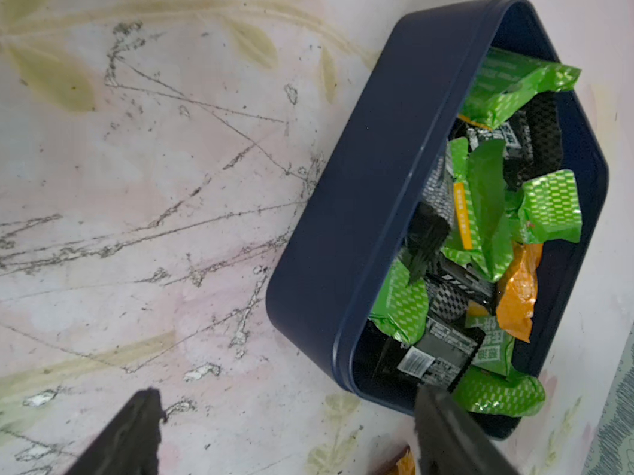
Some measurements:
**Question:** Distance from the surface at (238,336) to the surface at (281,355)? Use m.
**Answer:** Between the surface at (281,355) and the surface at (238,336), the distance is 0.031 m.

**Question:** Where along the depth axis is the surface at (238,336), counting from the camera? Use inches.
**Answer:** The range from the camera to the surface at (238,336) is 8.0 in.

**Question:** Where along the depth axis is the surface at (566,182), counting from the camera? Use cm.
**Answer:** The estimated depth of the surface at (566,182) from the camera is 22.6 cm.

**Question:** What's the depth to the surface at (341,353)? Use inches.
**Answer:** The surface at (341,353) has a depth from the camera of 6.6 in.

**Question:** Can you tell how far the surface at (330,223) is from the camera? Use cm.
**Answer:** The surface at (330,223) appears at a camera distance of 19.0 cm.

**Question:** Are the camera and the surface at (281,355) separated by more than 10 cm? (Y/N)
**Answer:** Y

